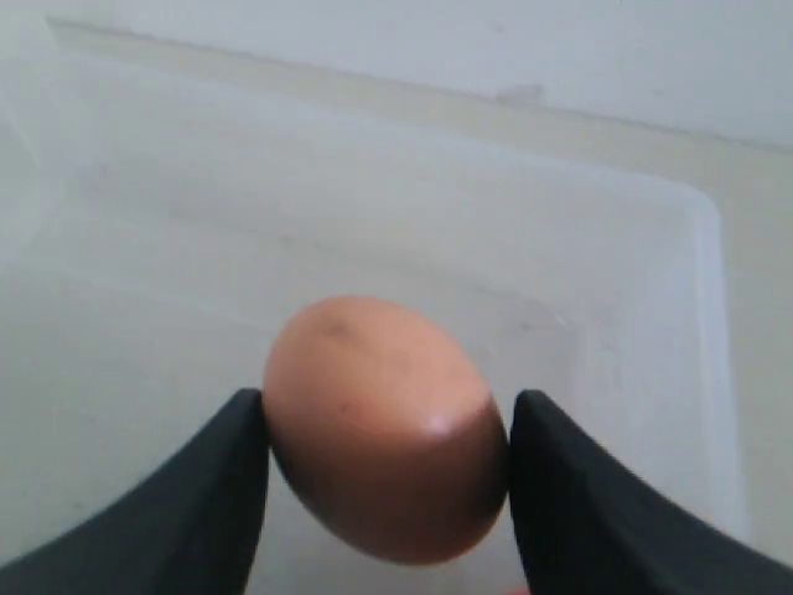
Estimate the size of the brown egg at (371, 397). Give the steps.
Actual size ≈ 4.8 cm
Edges: (331, 299), (439, 561)
Size in pixels = √((439 - 331)² + (561 - 299)²) = 283 px
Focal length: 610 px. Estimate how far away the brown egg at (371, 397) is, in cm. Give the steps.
Depth = focal length · actual size / size in pixels = 610 · 4.8 / 283 = 10.3 cm
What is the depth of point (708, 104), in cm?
24.7
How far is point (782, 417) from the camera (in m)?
0.19
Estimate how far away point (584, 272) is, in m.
0.22
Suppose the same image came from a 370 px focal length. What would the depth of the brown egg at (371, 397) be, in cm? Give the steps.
Depth = focal length · actual size / size in pixels = 370 · 4.8 / 283 = 6.3 cm
